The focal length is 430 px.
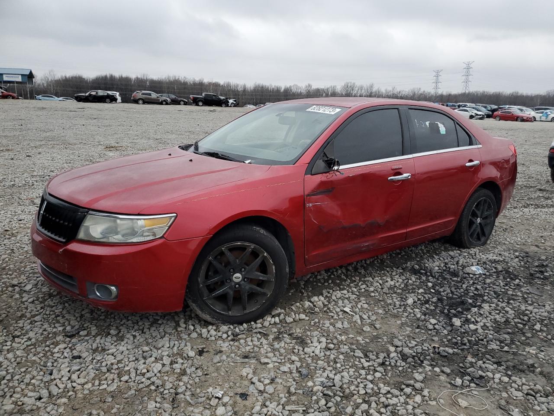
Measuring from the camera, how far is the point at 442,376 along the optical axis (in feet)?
9.05

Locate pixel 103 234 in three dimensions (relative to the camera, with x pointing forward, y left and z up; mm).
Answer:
(2779, 1117, -168)

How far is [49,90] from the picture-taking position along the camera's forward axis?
240 feet

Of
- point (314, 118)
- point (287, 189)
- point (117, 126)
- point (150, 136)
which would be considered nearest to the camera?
point (287, 189)

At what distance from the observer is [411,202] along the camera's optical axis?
4.07 m

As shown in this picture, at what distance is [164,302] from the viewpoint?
2.91 metres

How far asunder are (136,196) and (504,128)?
3061 centimetres

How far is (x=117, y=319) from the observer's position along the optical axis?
3.26m

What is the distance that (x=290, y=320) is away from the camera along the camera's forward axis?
335 cm

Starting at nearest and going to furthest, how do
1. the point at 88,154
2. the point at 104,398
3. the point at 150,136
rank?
the point at 104,398 → the point at 88,154 → the point at 150,136

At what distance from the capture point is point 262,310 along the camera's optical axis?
328 cm

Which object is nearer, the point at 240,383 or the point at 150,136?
the point at 240,383

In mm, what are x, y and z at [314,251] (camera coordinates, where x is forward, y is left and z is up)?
(3500, -303, -349)

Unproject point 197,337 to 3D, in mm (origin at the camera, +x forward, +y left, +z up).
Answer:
(3078, 565, -920)

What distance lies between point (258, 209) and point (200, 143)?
152cm

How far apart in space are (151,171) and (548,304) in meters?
3.52

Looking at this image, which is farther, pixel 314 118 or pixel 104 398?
pixel 314 118

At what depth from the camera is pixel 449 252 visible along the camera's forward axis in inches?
192

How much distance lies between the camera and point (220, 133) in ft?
14.4

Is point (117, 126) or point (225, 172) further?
point (117, 126)

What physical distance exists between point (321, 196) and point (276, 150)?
23.0 inches

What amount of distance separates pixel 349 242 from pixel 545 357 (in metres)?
1.60

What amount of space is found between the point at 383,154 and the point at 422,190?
58cm
